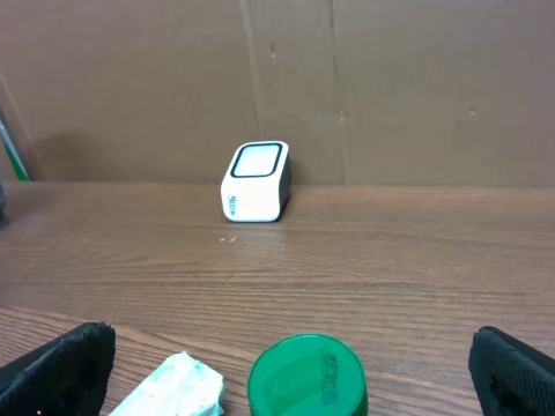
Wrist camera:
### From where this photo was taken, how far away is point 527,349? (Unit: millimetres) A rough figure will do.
75 millimeters.

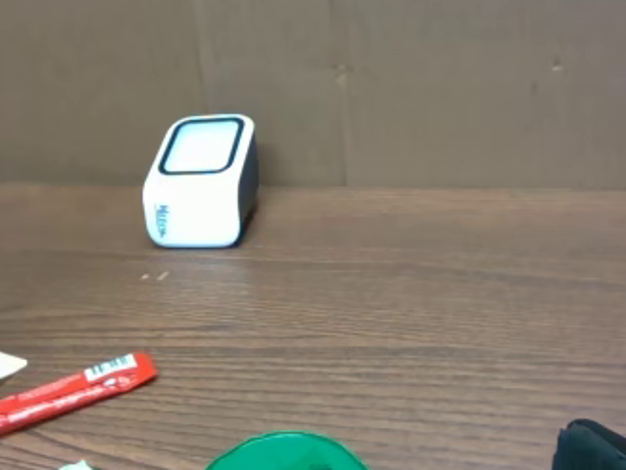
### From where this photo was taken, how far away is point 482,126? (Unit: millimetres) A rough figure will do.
599 millimeters.

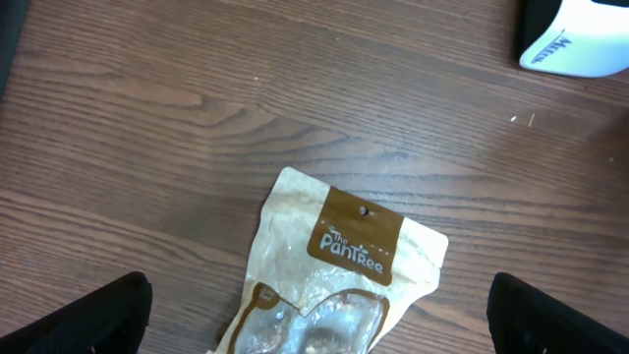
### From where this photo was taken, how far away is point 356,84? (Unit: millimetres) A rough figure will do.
289 millimeters.

